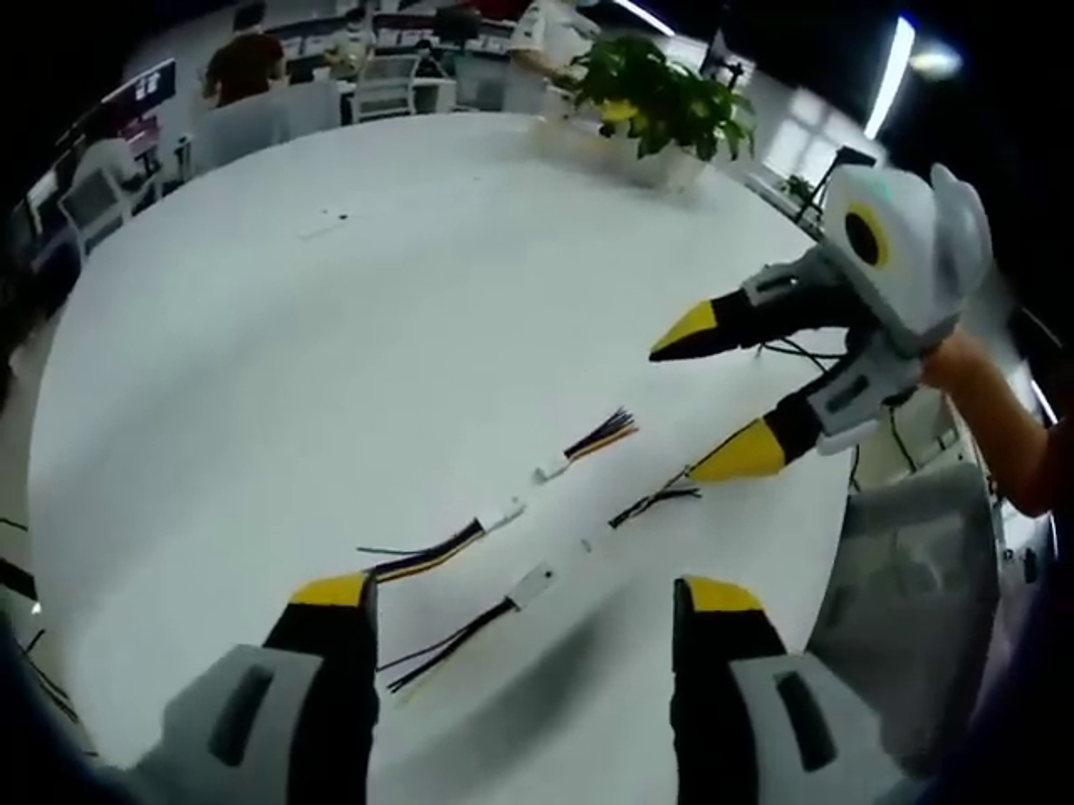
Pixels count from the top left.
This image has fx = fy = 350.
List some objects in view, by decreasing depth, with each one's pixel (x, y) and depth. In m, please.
white wire connector: [552, 468]; 0.196 m
white wire connector: [490, 520]; 0.175 m
white wire connector: [542, 576]; 0.164 m

